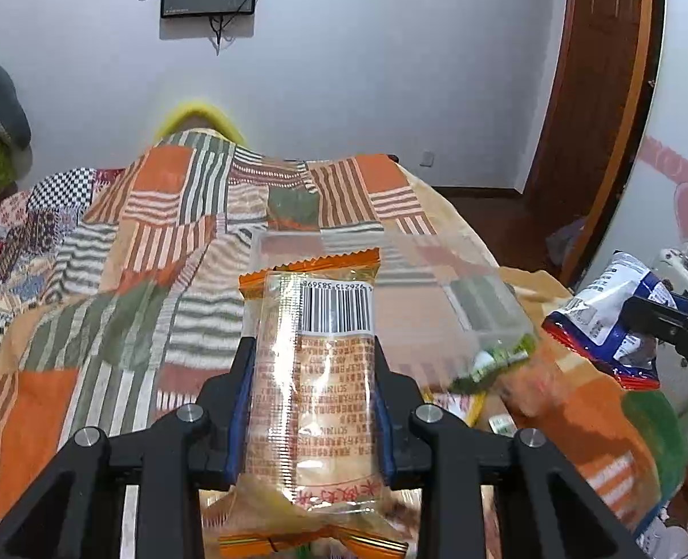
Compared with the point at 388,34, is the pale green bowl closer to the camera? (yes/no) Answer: I'd need a view that shows the pale green bowl, and this one doesn't.
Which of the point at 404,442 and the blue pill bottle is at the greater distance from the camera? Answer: I don't see the blue pill bottle anywhere in the frame.
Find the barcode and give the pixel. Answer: 336,310
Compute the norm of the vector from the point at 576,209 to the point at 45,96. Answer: About 115.3 in.
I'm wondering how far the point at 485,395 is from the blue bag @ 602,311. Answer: Straight line: 5.5 in.
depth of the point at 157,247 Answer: About 22.2 in.
